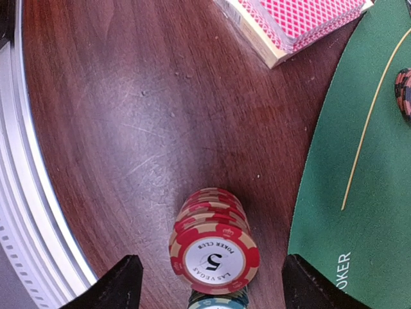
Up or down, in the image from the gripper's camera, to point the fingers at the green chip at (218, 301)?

down

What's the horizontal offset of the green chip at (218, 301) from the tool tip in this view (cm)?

right: 0.4

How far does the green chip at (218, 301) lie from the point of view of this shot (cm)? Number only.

10.7

